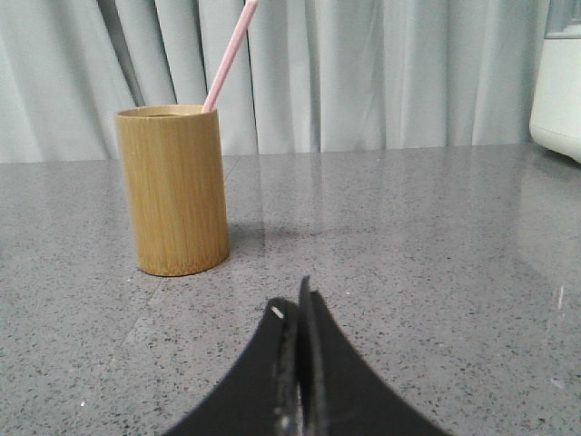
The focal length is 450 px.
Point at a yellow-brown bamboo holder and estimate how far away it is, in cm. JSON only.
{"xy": [175, 190], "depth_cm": 34.6}
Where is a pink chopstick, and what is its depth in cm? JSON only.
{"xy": [228, 56], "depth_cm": 34.4}
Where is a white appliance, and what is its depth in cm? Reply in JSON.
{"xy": [558, 78], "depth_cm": 58.3}
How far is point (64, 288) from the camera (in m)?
0.362
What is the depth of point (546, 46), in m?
0.608
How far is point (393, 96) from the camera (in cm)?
74.2
